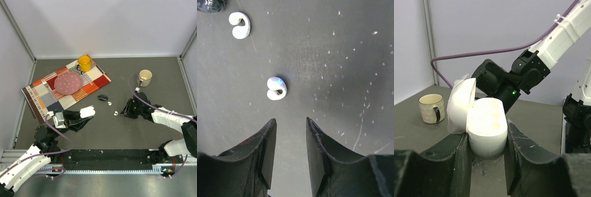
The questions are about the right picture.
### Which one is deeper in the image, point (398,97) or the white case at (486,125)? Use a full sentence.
Depth comparison of the white case at (486,125) and point (398,97): the farther is point (398,97).

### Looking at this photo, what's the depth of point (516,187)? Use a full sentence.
Judging by eye, point (516,187) is 6.9 cm from the camera.

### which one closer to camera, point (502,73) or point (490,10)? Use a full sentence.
Out of point (502,73) and point (490,10), closest to the camera is point (502,73).

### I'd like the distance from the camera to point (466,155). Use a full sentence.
The distance between the camera and point (466,155) comes out to 9.4 cm.

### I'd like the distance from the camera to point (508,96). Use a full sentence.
Point (508,96) is at a depth of 39.5 cm.

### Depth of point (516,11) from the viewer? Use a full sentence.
Relative to the camera, point (516,11) sits at a depth of 73.8 cm.

